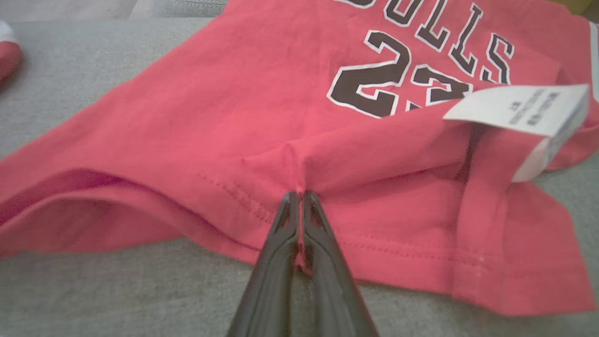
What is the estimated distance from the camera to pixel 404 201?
10.4cm

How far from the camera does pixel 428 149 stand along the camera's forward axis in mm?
100

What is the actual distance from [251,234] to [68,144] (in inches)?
3.65

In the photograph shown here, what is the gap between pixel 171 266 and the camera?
79 millimetres

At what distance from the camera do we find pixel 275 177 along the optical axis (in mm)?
103

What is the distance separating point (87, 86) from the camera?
0.129 meters

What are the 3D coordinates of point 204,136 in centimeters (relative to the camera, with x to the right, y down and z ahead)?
(-4.7, -2.1, 11.2)

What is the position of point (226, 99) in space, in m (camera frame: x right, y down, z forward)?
(-0.040, -0.043, 0.125)

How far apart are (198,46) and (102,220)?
0.356 feet

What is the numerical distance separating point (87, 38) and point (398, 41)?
23.7 cm

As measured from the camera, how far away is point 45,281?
0.234ft

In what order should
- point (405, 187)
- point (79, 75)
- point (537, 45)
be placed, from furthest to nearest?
point (537, 45)
point (79, 75)
point (405, 187)

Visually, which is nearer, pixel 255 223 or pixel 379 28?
pixel 255 223

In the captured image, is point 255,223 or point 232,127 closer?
point 255,223

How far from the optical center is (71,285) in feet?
0.237

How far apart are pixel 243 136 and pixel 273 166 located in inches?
0.97

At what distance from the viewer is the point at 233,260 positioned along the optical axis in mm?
84

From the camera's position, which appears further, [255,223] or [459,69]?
[459,69]

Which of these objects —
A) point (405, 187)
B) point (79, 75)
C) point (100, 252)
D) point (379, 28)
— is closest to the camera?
point (100, 252)

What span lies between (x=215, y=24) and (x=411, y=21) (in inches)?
5.64

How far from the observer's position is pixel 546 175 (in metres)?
0.128

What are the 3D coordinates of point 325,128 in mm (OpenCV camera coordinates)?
(14, -27, 125)

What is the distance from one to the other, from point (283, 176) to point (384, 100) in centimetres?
8.7
